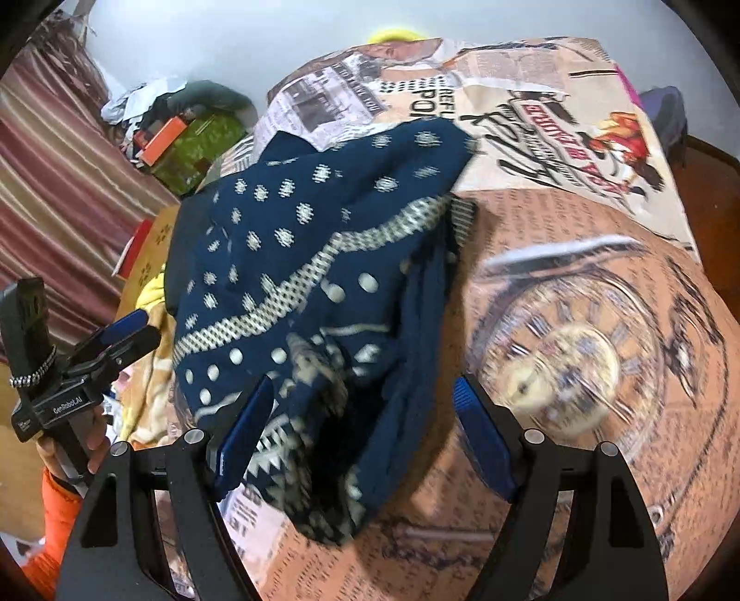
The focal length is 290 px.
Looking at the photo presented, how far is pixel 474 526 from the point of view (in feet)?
0.327

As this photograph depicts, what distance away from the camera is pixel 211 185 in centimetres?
42.2

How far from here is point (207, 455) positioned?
0.063 m

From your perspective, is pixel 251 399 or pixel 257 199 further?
pixel 257 199

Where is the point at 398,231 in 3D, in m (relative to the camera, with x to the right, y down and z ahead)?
(0.019, -0.037, 0.140)

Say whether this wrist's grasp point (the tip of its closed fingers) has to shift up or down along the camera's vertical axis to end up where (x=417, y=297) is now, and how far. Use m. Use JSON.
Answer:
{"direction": "up", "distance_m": 0.040}

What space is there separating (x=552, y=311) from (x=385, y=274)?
100 millimetres

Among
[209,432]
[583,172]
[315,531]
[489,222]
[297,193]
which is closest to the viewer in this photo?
[209,432]

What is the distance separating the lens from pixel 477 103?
0.333 m

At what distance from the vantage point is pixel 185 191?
4.544 feet

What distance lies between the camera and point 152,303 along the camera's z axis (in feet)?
1.401

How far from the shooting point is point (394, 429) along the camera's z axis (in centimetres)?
12.6

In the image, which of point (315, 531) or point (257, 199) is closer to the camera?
point (315, 531)

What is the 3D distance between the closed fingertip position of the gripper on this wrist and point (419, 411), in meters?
0.031

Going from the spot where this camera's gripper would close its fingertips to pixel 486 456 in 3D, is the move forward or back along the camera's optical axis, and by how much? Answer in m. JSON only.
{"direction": "back", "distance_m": 0.057}

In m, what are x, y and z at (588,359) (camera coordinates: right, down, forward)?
(0.122, 0.029, 0.115)

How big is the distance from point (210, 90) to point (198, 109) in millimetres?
118

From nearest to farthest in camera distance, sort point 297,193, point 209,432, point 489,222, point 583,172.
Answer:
1. point 209,432
2. point 297,193
3. point 489,222
4. point 583,172

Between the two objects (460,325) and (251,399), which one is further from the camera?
(460,325)

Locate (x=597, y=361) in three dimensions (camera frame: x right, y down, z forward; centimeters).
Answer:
(12.6, 3.0, 11.1)

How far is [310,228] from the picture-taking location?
0.515ft

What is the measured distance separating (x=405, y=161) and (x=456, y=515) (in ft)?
0.613

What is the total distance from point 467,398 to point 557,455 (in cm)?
4.2

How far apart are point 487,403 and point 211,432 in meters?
0.088

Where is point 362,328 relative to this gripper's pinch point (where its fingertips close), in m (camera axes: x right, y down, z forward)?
(0.000, -0.025, 0.013)

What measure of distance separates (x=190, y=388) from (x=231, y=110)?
170.6 cm

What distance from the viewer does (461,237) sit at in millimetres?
175
